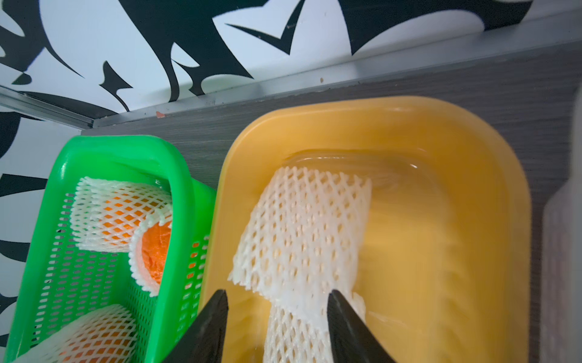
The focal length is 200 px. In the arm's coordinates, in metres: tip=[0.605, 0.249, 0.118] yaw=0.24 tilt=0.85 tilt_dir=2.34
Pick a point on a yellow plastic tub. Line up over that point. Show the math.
Yellow plastic tub: pixel (443, 281)
Going straight down, the gripper lands at: (310, 284)
Gap right in the picture ≈ 0.072 m
Gap up in the picture ≈ 0.001 m
Picture right, in the arm's axes = (cos(yaw), sin(yaw)) = (cos(0.24), sin(0.24)) = (0.971, 0.238)
Picture up, in the arm's axes = (-sin(yaw), cos(yaw)) = (-0.238, 0.971)
Move = gap right × picture right + gap up × picture up = 0.072 × (0.971, 0.238) + 0.001 × (-0.238, 0.971) = (0.070, 0.018) m
Target = tip + move = (0.605, 0.249) + (0.070, 0.018) = (0.675, 0.267) m
Length of the move = √(0.070² + 0.018²) = 0.072 m
Lined up before the move (within 0.02 m)? 0.072 ≥ 0.02, so no
